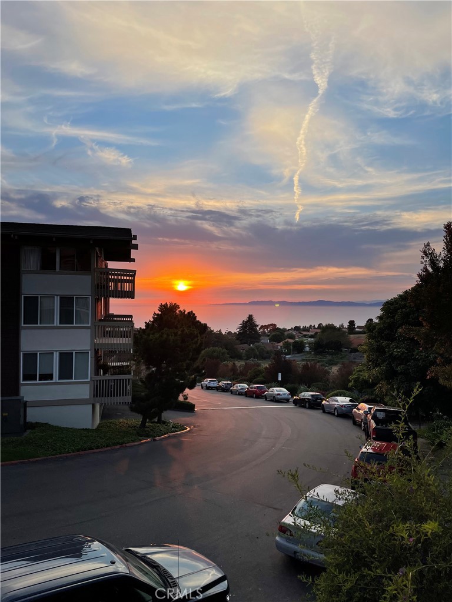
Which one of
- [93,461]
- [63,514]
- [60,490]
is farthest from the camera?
[93,461]

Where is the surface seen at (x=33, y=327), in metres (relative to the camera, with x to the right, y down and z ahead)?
(-9.36, 1.30, 22.11)

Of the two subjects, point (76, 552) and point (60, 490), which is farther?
point (60, 490)

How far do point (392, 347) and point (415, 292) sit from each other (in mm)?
10800

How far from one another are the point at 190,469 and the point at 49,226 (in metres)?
13.4

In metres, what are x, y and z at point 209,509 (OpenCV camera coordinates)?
(-0.41, 5.32, 11.56)

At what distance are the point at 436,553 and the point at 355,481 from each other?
1.56 m

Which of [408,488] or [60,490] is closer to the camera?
[408,488]

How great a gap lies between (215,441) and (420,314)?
11.4 m

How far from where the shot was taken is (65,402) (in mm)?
22422

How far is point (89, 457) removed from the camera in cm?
1741

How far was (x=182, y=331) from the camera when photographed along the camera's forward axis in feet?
79.4

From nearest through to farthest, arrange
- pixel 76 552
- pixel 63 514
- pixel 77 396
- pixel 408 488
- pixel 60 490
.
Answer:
1. pixel 408 488
2. pixel 76 552
3. pixel 63 514
4. pixel 60 490
5. pixel 77 396

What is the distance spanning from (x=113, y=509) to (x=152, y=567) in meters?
6.08

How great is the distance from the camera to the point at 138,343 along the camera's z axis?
903 inches

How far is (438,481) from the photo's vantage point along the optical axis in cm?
469

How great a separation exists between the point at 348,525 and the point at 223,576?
2.80 m

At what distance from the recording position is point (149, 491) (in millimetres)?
13148

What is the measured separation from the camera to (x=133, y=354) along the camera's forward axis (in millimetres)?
23953

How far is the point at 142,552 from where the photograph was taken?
6.67 metres

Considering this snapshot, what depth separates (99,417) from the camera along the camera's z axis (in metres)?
27.1

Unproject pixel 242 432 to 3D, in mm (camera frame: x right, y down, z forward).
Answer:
(895, 7015, 24203)

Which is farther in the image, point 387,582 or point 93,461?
point 93,461
